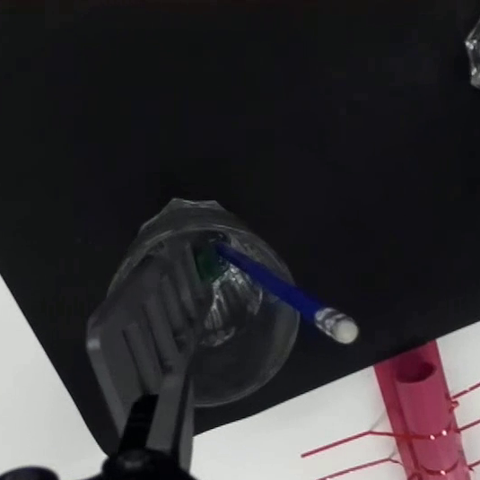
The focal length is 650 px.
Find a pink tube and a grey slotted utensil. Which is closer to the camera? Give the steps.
Pink tube: pixel (434, 449), depth ≈ 43.3 cm
Grey slotted utensil: pixel (138, 333), depth ≈ 24.0 cm
Compare the depths: 24.0 < 43.3
Closer to the camera: grey slotted utensil
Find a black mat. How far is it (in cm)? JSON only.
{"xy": [30, 135], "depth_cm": 35.3}
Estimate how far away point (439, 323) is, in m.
0.424
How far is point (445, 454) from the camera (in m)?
0.436
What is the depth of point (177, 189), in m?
0.371
